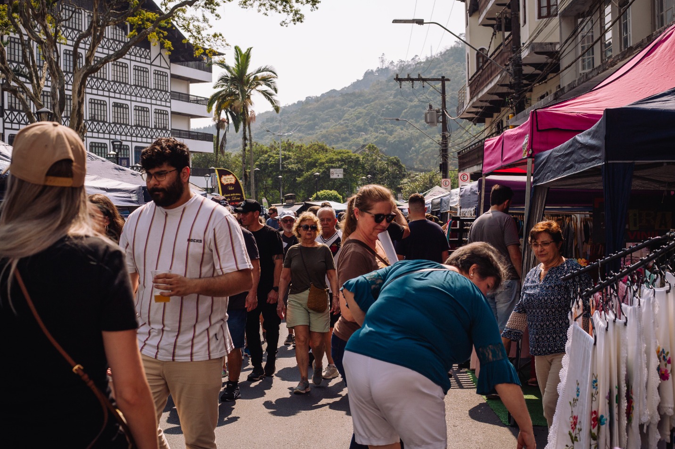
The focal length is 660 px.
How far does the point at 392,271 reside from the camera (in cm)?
333

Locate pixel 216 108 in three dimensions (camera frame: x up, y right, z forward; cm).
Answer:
(864, -902, 4943)

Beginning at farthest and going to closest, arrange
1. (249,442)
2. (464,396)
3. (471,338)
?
(464,396)
(249,442)
(471,338)

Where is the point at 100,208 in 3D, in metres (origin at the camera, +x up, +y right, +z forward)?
(0.14, -2.07, 5.77)

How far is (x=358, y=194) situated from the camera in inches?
173

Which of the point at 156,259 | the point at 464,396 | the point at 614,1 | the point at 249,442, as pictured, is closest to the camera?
the point at 156,259

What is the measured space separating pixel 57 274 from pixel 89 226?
0.70 feet

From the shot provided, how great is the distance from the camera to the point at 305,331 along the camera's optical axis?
7825mm

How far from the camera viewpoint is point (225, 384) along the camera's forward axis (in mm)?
7817

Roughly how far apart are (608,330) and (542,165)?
3.54 metres

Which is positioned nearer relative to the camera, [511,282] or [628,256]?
[628,256]

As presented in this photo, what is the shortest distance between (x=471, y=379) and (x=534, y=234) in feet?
9.97

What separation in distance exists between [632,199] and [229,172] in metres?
15.0

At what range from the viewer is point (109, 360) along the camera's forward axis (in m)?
2.01

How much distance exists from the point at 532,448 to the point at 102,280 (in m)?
2.14

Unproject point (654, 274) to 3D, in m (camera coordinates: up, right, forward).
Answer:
(-0.28, 1.80, 3.81)

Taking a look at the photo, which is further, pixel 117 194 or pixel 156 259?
pixel 117 194

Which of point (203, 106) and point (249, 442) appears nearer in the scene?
point (249, 442)

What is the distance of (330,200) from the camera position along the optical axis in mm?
74565

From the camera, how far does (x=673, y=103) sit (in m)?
5.04

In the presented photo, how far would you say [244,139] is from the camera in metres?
51.2

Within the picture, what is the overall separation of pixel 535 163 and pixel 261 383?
162 inches

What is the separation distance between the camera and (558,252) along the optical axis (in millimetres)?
5750
